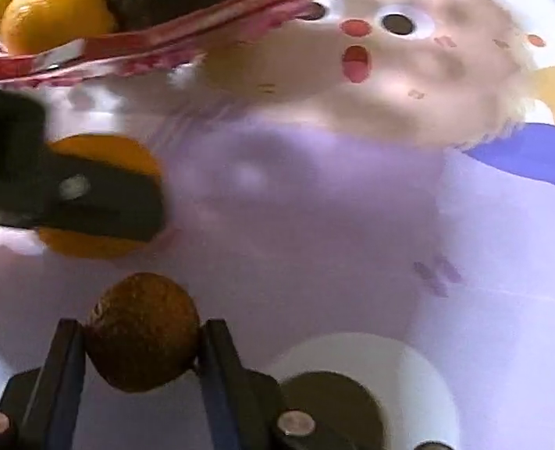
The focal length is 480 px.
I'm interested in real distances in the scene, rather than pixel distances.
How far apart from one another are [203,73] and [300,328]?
121 millimetres

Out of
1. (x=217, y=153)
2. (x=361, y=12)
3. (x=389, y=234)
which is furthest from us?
(x=361, y=12)

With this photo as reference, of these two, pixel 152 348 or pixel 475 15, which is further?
pixel 475 15

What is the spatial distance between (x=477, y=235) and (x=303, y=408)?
80 millimetres

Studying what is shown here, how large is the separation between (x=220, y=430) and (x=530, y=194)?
0.450 ft

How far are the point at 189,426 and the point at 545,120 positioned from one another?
180mm

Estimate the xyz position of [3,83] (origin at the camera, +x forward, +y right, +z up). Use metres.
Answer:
(0.110, -0.073, 0.039)

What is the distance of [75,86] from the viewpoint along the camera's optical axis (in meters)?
0.203

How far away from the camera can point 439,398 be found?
127 millimetres

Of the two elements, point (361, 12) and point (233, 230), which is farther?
point (361, 12)

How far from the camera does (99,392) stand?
13.0 cm

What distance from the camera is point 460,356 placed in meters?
0.133

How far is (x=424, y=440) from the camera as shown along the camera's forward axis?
4.76 inches

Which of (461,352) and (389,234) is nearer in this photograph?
(461,352)

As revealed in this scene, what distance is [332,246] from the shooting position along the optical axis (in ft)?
0.505

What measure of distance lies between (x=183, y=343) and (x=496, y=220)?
0.372 ft

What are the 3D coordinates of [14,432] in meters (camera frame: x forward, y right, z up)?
(0.068, -0.043, -0.037)

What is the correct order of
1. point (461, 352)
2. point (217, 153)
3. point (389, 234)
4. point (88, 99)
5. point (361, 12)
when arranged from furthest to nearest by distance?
point (361, 12) > point (88, 99) > point (217, 153) > point (389, 234) > point (461, 352)

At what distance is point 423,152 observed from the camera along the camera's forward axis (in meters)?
0.173

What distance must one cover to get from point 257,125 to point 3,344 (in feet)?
0.406

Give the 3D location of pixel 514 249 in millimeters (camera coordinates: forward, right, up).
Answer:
(150, 82, -9)

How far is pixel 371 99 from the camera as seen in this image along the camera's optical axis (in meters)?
0.188

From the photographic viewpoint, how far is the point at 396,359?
13.4 centimetres
